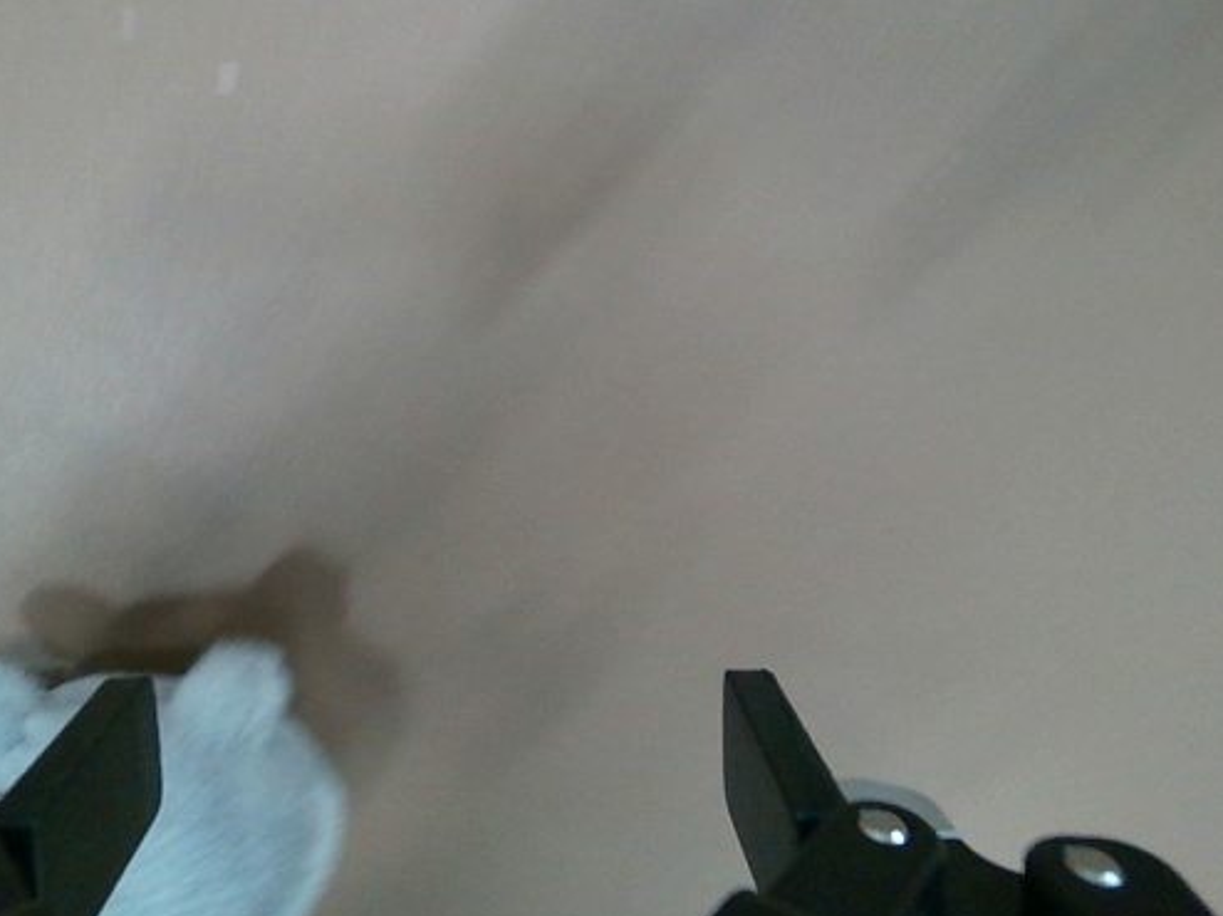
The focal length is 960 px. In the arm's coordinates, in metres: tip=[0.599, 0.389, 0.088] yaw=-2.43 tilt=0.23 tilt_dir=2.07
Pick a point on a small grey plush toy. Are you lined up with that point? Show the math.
Small grey plush toy: at (238, 850)
Spot straight below the gripper: (477, 462)
Gap right in the picture: about -0.059 m
Gap up in the picture: about -0.091 m
Picture right, in the arm's axes = (cos(yaw), sin(yaw)) = (cos(-2.43), sin(-2.43)) = (-0.757, -0.653)
Picture up, in the arm's axes = (-sin(yaw), cos(yaw)) = (0.653, -0.757)
Move = gap right * picture right + gap up * picture up = -0.059 * (-0.757, -0.653) + (-0.091) * (0.653, -0.757) = (-0.015, 0.107) m
New position = tip + move = (0.599, 0.389) + (-0.015, 0.107) = (0.584, 0.496) m
Distance to move = sqrt((-0.015)^2 + 0.107^2) = 0.108 m
Lined up (within 0.02 m)? 0.108 >= 0.02, so no
